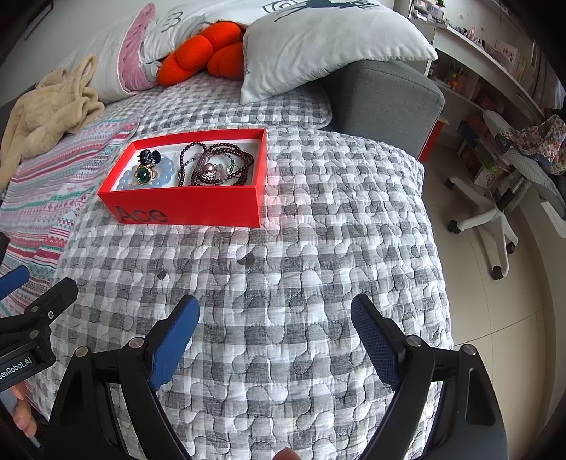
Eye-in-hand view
Say the depth of the grey headboard at (389, 103). Answer: roughly 0.28 m
How far is pixel (224, 149) from the grey headboard at (389, 103)? Answer: roughly 0.29 m
How far is pixel (238, 313) away from pixel (220, 384)? Answer: roughly 0.06 m
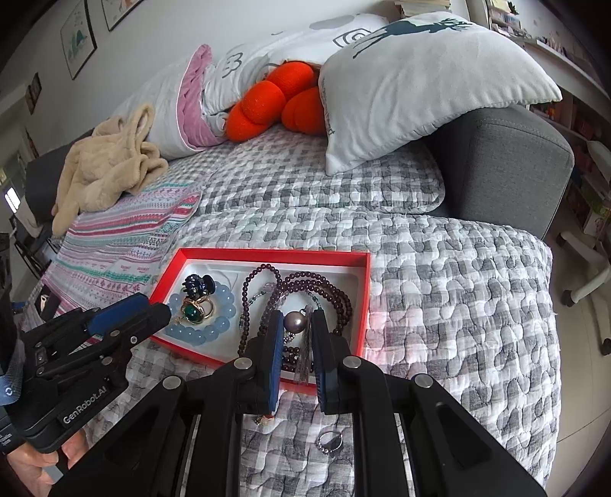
Say the depth of the round grey pearl earring at (295, 320). Answer: roughly 0.12 m
How far is pixel (199, 110) from the round grey pearl earring at (295, 320)? Answer: roughly 0.85 m
How far is pixel (235, 414) away from pixel (161, 125)? Answer: roughly 0.92 m
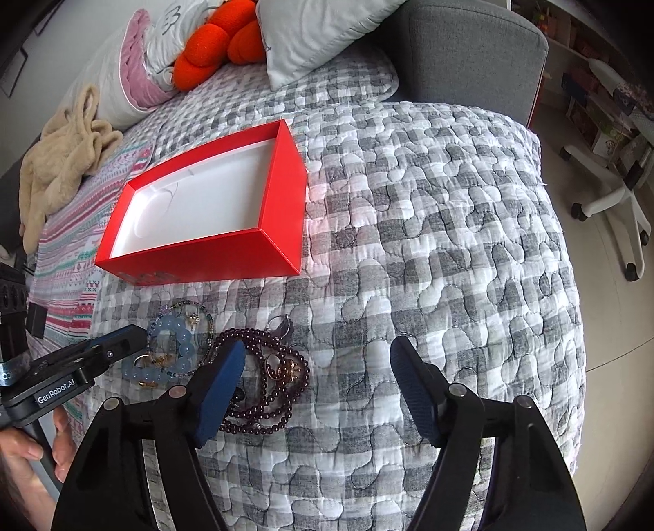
Say the depth of pixel (222, 125). Answer: roughly 0.31 m
How far is pixel (222, 125) from pixel (314, 482)? Answer: roughly 0.43 m
How far is pixel (159, 136) away from pixel (194, 244)? Answer: roughly 0.44 m
